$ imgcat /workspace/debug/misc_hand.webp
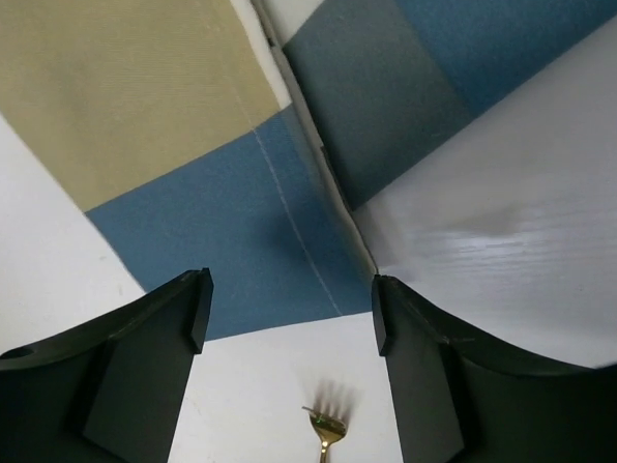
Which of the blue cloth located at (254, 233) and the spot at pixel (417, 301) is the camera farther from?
The blue cloth located at (254, 233)

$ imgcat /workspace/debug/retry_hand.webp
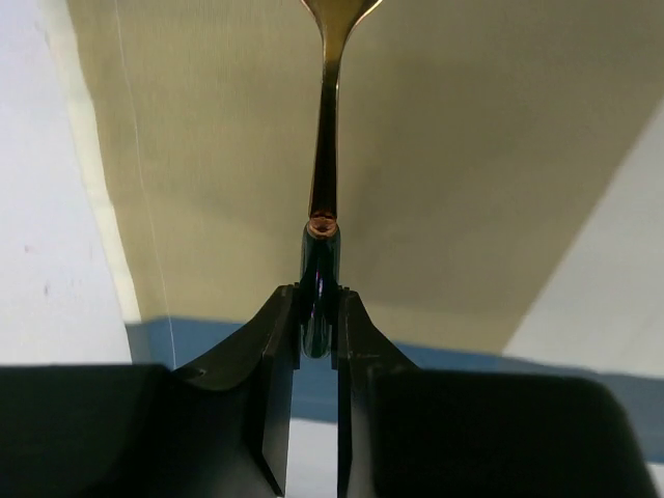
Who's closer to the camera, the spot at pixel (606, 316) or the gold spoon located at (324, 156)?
The gold spoon located at (324, 156)

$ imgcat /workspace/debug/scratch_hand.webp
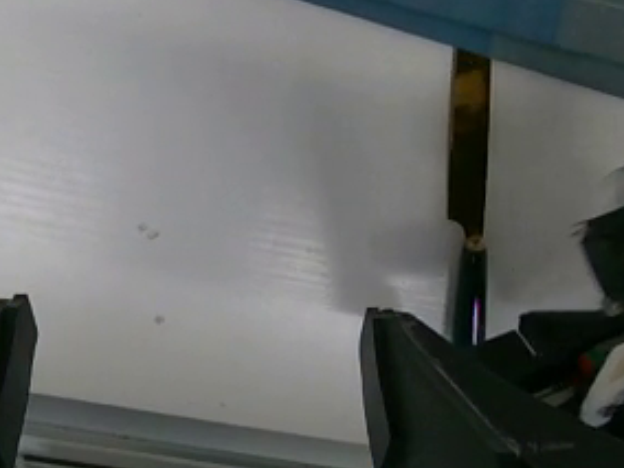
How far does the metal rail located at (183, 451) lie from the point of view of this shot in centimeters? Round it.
38 centimetres

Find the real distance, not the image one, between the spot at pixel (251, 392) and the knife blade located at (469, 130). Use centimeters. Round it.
14 centimetres

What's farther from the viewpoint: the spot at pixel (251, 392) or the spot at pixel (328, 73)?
The spot at pixel (251, 392)

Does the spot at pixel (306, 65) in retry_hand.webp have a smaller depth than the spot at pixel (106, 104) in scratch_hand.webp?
Yes

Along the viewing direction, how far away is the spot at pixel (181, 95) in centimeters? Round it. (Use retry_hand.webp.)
13 centimetres

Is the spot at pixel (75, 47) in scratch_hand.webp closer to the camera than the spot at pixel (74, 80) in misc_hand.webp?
No

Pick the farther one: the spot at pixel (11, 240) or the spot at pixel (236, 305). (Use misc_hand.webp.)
The spot at pixel (11, 240)

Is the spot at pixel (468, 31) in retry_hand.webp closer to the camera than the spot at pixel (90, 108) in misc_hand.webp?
Yes

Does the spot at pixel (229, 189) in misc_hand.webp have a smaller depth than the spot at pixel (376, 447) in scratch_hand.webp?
No

